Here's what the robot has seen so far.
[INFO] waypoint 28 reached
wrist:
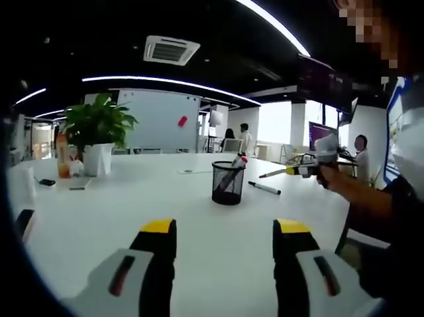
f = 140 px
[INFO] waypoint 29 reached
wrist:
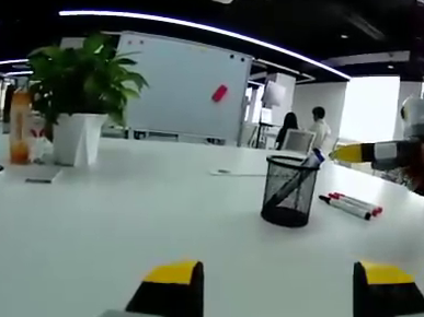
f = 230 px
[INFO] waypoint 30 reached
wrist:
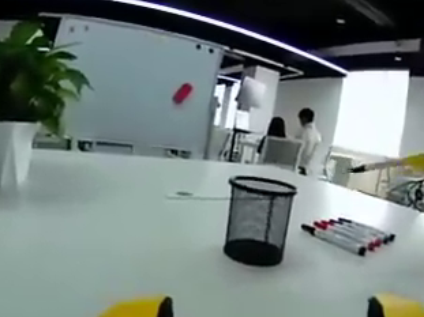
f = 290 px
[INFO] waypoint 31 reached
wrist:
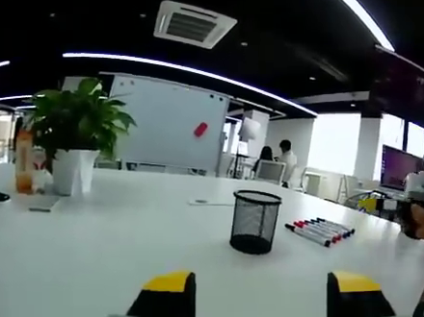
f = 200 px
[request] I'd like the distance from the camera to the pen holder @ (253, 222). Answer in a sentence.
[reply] I'd say 32 centimeters.
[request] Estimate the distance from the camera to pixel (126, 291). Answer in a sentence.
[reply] It's roughly 19 centimeters from the lens.
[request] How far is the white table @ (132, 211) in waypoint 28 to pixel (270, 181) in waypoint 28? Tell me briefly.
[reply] About 52 centimeters apart.
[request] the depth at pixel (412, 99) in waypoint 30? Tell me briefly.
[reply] Looks like 400 centimeters.
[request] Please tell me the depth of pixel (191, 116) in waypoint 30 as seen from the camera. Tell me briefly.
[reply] Looks like 151 centimeters.
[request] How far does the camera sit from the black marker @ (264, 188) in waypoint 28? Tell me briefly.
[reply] Somewhere near 46 centimeters.
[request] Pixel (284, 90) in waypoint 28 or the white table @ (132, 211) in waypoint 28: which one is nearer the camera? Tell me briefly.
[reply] The white table @ (132, 211) in waypoint 28, it seems.
